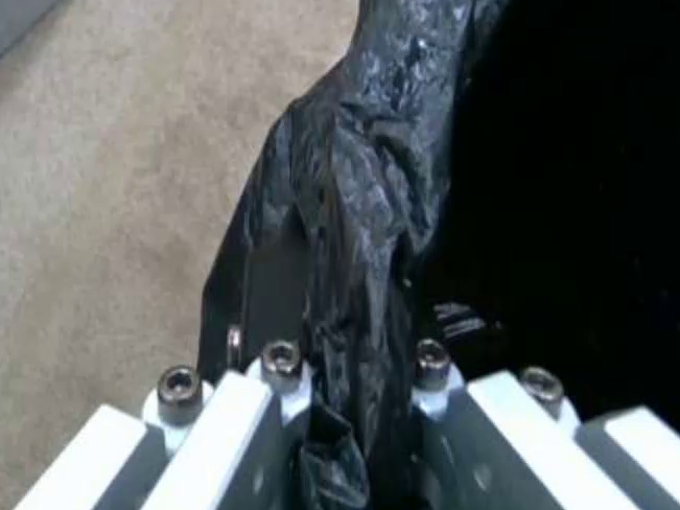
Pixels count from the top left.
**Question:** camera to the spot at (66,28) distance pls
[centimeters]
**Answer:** around 54.5 centimeters

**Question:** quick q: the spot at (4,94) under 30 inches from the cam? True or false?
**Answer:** true

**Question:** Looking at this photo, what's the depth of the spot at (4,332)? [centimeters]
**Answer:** around 40.3 centimeters

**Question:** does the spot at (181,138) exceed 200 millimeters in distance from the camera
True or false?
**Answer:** true

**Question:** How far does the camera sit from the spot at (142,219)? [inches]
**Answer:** around 18.5 inches

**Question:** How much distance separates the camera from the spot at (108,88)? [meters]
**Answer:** around 0.523 meters

